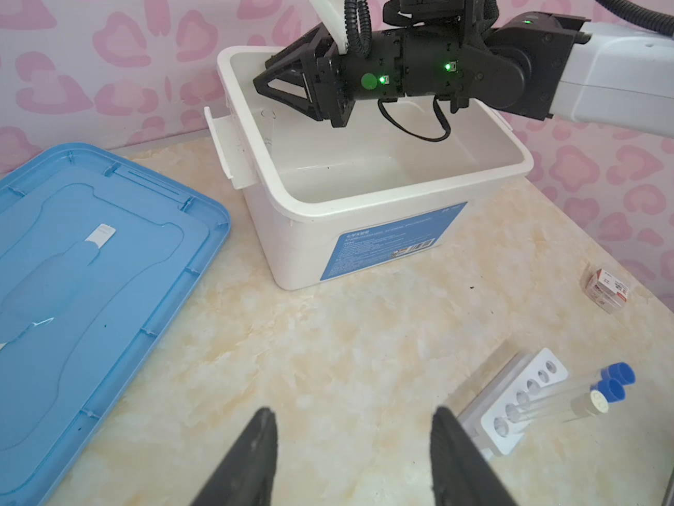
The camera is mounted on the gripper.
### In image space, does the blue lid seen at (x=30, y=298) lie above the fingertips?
yes

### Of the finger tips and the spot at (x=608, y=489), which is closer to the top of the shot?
the finger tips

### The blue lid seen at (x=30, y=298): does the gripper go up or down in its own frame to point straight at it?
down

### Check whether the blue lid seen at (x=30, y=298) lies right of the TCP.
no

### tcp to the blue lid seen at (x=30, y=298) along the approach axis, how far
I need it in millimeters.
217

